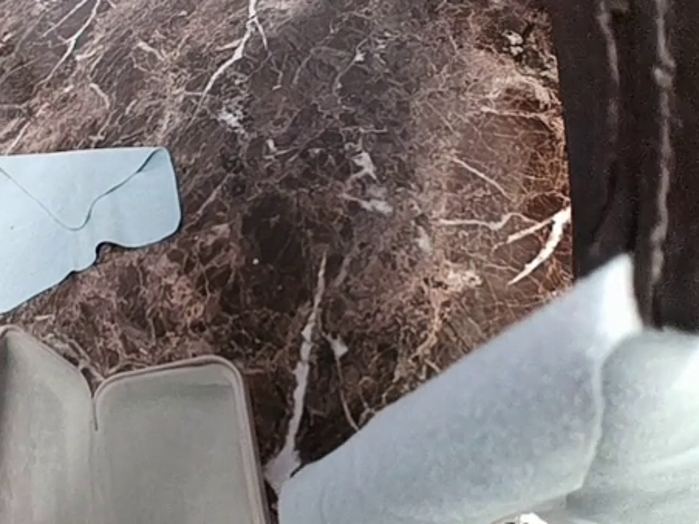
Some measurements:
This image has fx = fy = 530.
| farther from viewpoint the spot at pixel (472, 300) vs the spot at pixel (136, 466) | the spot at pixel (472, 300) |
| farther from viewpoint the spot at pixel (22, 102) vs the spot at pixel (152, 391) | the spot at pixel (22, 102) |
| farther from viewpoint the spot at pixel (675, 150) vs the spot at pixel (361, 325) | the spot at pixel (361, 325) |
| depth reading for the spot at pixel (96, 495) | 0.192 m |
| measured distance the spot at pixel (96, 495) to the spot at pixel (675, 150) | 0.232 m |
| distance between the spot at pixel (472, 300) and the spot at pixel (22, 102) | 0.357 m |
